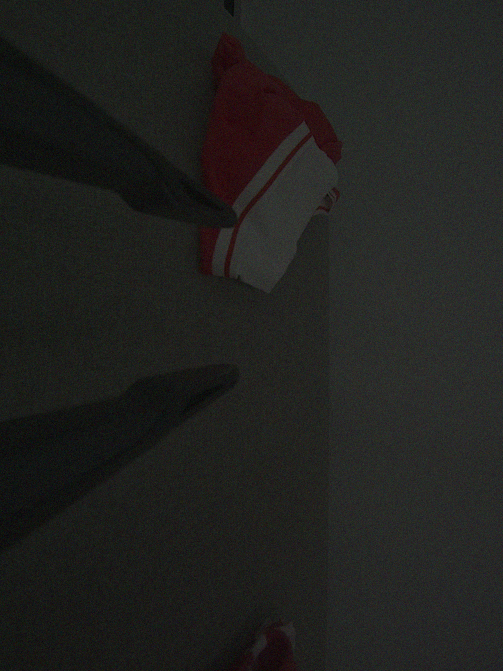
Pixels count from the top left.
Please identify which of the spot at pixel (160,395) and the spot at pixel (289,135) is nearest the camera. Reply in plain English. The spot at pixel (160,395) is nearer.
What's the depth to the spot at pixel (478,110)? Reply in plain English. That's 49.5 centimetres.
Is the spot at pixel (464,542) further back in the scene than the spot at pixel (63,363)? Yes
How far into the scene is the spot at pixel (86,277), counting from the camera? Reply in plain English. The camera is 17.8 centimetres from the spot at pixel (86,277).
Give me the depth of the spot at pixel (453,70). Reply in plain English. It's about 50.6 centimetres away.
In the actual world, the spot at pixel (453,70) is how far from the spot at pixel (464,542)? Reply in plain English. Just about 74.4 centimetres.
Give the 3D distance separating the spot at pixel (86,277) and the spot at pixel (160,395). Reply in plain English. 12.2 centimetres or so.
